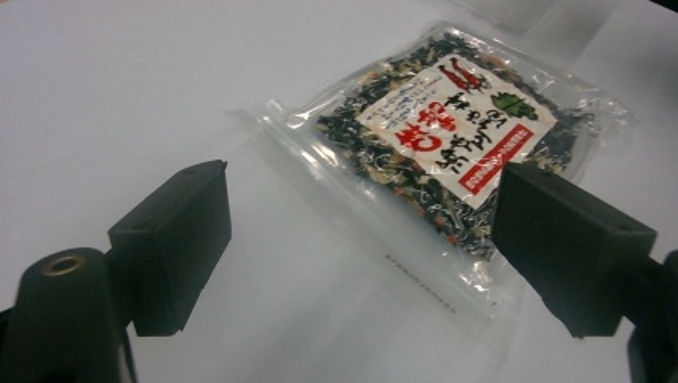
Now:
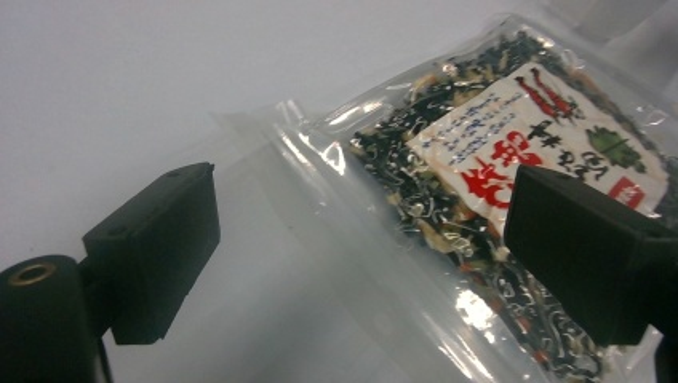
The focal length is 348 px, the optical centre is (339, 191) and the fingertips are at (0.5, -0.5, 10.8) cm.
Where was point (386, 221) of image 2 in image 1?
[344, 169]
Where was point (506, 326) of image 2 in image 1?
[428, 224]
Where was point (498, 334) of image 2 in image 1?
[424, 230]
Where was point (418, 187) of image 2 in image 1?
[364, 145]
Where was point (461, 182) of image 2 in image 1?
[395, 139]
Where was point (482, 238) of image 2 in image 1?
[409, 172]
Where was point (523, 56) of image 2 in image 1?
[446, 50]
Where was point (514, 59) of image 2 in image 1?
[438, 53]
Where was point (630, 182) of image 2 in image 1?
[523, 127]
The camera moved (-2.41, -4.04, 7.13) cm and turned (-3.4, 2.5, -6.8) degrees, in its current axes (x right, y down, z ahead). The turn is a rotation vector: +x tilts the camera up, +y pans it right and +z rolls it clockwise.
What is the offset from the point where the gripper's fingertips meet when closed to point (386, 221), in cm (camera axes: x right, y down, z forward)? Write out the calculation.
Match in image 1: (344, 169)
Lens distortion: small
Corrected for the turn = (344, 169) rotated by (3.4, -2.5, 6.8) degrees = (333, 148)
Parallax in y = 148 - 221 = -73 px
Pixels from centre = 148 - 191 = -43 px
Depth = (focal length * move down - pixels from centre * move ahead) / parallax = (348 * (-4.04) - (-43) * 7.13) / (-73) = (-1405.92 - (-306.59)) / (-73) = -1099.33 / (-73) = 15.1 cm
Right of the camera = (x - centre x) * depth / focal length = (386 - 339) * 15.1 / 348 = 2.0 cm
Down from the camera = (y - centre y) * depth / focal length = (221 - 191) * 15.1 / 348 = 1.3 cm
Offset = (right, down, depth) - fingertips = (2.0, 1.3, 15.1) - (0.5, -0.5, 10.8) = (1.5, 1.8, 4.3) cm
Would the fingertips close on that exact spot? no
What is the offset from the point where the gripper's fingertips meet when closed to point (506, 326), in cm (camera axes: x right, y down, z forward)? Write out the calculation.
Match in image 1: (428, 224)
Lens distortion: small
Corrected for the turn = (428, 224) rotated by (3.4, -2.5, 6.8) degrees = (408, 212)
Parallax in y = 212 - 326 = -114 px
Pixels from centre = 212 - 191 = 21 px
Depth = (focal length * move down - pixels from centre * move ahead) / parallax = (348 * (-4.04) - 21 * 7.13) / (-114) = (-1405.92 - 149.73) / (-114) = -1555.65 / (-114) = 13.6 cm
Right of the camera = (x - centre x) * depth / focal length = (506 - 339) * 13.6 / 348 = 6.5 cm
Down from the camera = (y - centre y) * depth / focal length = (326 - 191) * 13.6 / 348 = 5.3 cm
Offset = (right, down, depth) - fingertips = (6.5, 5.3, 13.6) - (0.5, -0.5, 10.8) = (6.0, 5.8, 2.8) cm
Would the fingertips close on that exact spot? no
